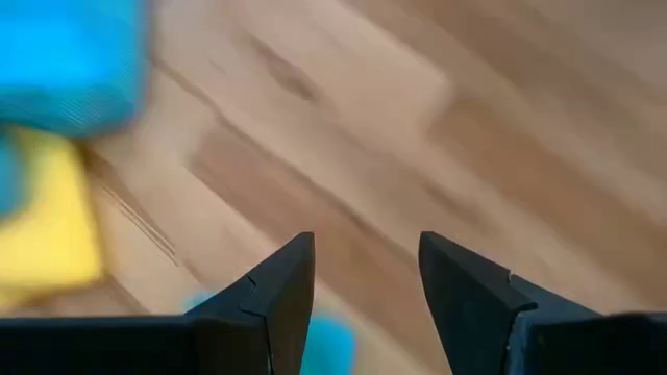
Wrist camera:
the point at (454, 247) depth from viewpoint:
9.2 centimetres
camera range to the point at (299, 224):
19.3 centimetres
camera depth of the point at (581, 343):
4.5 centimetres
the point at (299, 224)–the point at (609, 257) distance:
15.8 centimetres
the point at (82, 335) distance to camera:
3.5 centimetres
